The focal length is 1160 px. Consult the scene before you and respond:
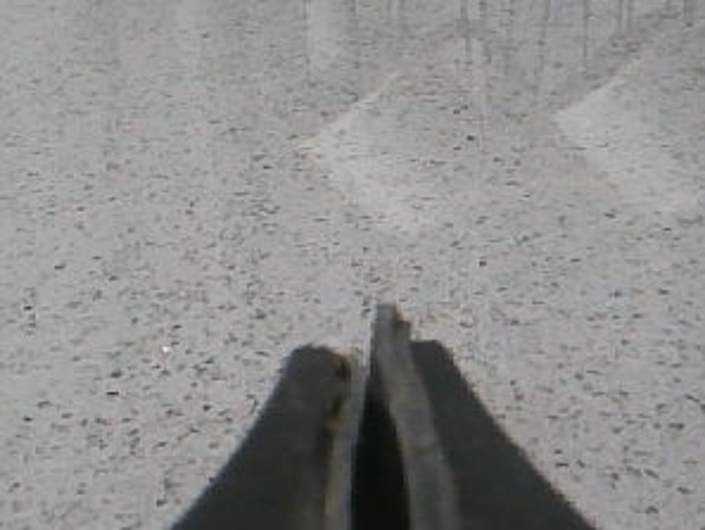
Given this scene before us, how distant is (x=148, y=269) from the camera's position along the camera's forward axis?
1.001ft

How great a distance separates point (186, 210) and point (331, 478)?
247 mm

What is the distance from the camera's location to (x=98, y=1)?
20.37 inches

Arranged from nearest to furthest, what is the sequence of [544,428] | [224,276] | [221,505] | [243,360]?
[221,505]
[544,428]
[243,360]
[224,276]

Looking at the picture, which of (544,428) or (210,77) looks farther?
(210,77)

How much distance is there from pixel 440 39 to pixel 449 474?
373mm

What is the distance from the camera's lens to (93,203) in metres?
0.341

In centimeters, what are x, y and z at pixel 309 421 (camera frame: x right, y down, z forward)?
(-0.4, 1.3, 10.1)

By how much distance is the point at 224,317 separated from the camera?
28.4cm

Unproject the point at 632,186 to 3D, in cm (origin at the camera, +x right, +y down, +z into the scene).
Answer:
(8.0, -2.2, 33.1)

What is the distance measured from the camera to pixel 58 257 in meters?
0.314

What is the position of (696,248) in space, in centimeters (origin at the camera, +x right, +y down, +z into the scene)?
(8.8, -0.4, 29.9)

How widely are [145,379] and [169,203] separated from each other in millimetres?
86

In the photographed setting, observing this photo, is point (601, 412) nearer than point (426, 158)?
Yes

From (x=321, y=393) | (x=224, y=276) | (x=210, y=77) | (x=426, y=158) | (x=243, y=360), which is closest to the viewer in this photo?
(x=321, y=393)

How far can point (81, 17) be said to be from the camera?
0.498 metres

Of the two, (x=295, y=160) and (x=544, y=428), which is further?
(x=295, y=160)

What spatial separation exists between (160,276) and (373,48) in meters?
0.176

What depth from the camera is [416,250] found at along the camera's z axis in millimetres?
306

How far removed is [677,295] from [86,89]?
23.6 cm

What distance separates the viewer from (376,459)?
11.2 cm

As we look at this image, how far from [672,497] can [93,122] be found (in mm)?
245

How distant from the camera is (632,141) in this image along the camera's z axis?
0.357 meters
